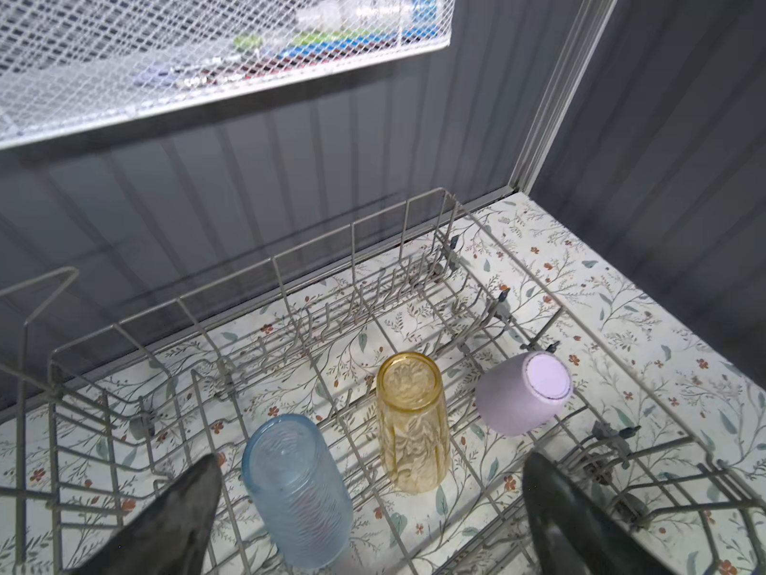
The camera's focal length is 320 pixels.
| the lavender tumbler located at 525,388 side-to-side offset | 0.156 m to the right |
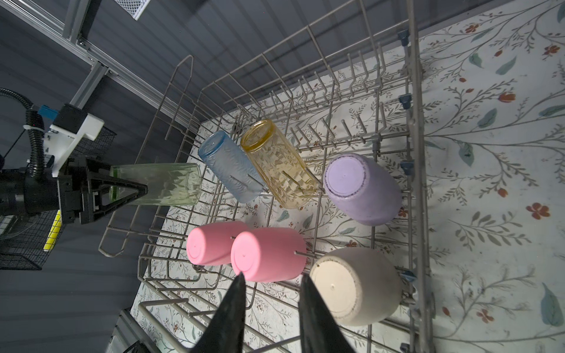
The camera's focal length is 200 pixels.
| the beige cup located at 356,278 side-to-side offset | 0.072 m to the right |
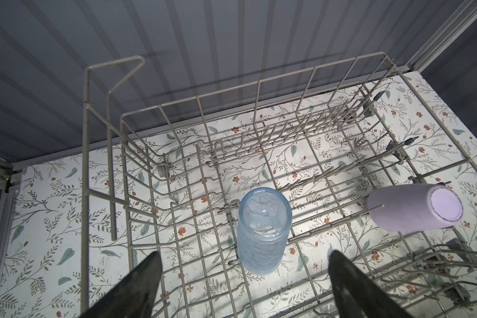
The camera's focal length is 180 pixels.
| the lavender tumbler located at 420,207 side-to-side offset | 0.257 m to the right |
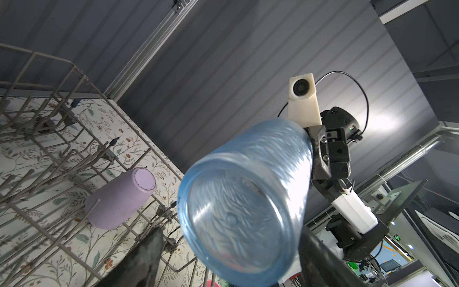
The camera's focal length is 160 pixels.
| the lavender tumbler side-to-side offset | 0.177 m to the left |
